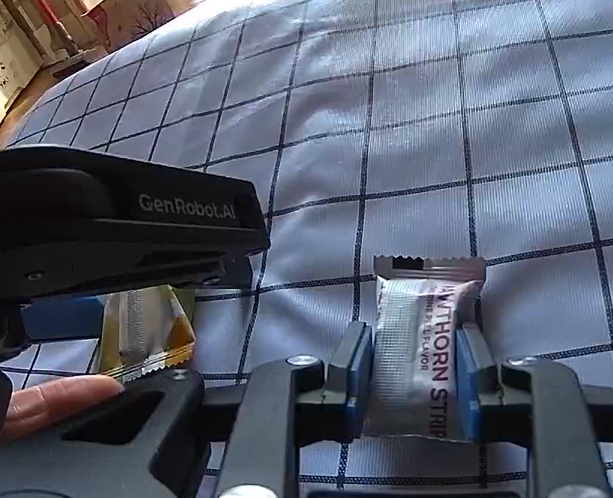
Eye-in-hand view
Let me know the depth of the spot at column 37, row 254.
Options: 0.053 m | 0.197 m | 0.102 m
0.102 m

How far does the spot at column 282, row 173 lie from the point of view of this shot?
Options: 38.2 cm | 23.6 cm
23.6 cm

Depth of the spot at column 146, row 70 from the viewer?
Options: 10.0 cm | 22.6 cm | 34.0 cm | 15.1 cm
34.0 cm

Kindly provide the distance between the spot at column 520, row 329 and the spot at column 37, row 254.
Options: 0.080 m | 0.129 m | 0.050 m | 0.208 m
0.129 m

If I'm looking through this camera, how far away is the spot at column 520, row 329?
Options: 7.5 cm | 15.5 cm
15.5 cm

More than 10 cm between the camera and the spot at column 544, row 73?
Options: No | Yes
Yes

